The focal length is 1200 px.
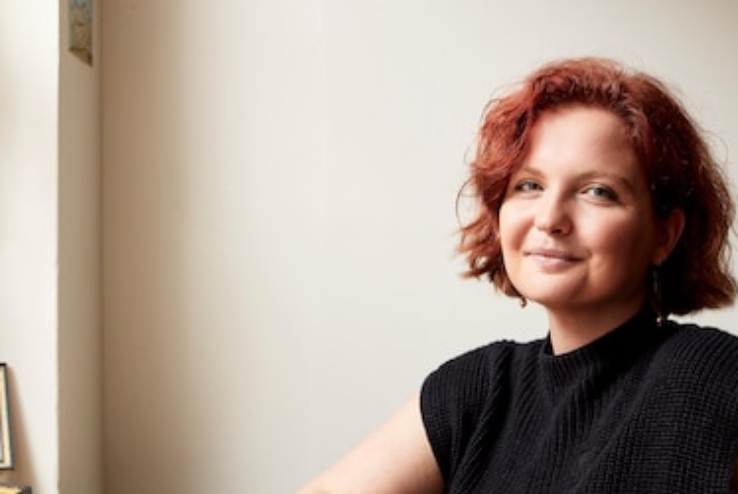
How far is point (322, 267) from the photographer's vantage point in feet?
7.50

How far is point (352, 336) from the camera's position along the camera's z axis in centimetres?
229

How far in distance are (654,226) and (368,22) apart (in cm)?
108

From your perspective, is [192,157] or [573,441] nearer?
[573,441]

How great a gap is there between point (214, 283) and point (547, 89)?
3.56 ft

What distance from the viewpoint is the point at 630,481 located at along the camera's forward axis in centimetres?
118

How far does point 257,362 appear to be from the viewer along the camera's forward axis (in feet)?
7.51

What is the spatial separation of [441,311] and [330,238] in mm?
252

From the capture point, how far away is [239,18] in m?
2.30

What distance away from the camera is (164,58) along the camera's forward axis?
230 centimetres

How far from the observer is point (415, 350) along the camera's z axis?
2.28 meters

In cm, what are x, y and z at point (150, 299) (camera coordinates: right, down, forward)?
(-41, 10, 230)

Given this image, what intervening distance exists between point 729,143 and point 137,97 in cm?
113

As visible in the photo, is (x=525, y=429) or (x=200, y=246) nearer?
(x=525, y=429)

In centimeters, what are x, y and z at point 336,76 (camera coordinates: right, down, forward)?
(-6, -32, 229)

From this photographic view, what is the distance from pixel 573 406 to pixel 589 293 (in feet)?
0.41

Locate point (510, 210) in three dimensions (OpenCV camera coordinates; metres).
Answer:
(0.16, -0.04, 1.35)

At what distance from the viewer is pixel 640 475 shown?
3.85 ft

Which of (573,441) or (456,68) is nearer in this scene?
(573,441)

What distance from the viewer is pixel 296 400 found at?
2288 mm

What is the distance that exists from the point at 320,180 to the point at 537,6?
21.0 inches
